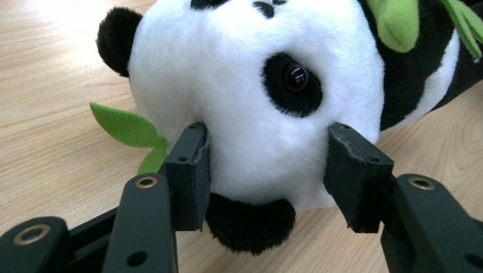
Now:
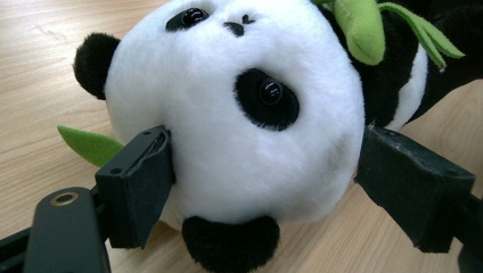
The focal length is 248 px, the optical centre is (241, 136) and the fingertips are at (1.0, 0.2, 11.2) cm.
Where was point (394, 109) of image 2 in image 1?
[418, 98]
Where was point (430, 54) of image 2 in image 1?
[465, 42]
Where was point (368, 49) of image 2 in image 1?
[400, 35]
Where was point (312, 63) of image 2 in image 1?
[340, 50]
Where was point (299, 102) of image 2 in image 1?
[322, 90]
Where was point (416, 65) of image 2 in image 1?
[447, 53]
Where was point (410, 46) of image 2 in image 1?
[444, 32]
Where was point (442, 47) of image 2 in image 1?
[479, 35]
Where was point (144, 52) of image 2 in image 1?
[170, 31]
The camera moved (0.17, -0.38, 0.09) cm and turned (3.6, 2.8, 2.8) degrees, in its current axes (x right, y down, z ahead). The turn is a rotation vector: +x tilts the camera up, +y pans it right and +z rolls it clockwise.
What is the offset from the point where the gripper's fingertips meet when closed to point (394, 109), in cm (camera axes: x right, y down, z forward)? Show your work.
Same point in image 1: (418, 98)
Lens distortion: small
Without the rotation = (418, 98) rotated by (-3.6, -2.8, -2.8) degrees = (397, 107)
Disparity in x = 397 − 394 = 3 px, too small to triangulate
Estimated depth ≈ 13.3 cm
Right of the camera = (x − centre x) × depth / focal length = (394 − 241) × 13.3 / 248 = 8.2 cm
Down from the camera = (y − centre y) × depth / focal length = (109 − 136) × 13.3 / 248 = -1.4 cm
From the fingertips = (right, down, depth) − fingertips = (8.2, -1.4, 13.3) − (1.0, 0.2, 11.2) = (7.2, -1.6, 2.1) cm
Between the fingers? no
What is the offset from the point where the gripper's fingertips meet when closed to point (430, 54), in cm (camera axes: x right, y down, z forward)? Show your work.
Same point in image 1: (465, 42)
Lens distortion: small
Without the rotation = (465, 42) rotated by (-3.6, -2.8, -2.8) degrees = (435, 53)
Disparity in x = 435 − 430 = 5 px, too small to triangulate
Estimated depth ≈ 11.2 cm
Right of the camera = (x − centre x) × depth / focal length = (430 − 241) × 11.2 / 248 = 8.5 cm
Down from the camera = (y − centre y) × depth / focal length = (54 − 136) × 11.2 / 248 = -3.7 cm
From the fingertips = (right, down, depth) − fingertips = (8.5, -3.7, 11.2) − (1.0, 0.2, 11.2) = (7.5, -3.9, 0.0) cm
Between the fingers? no
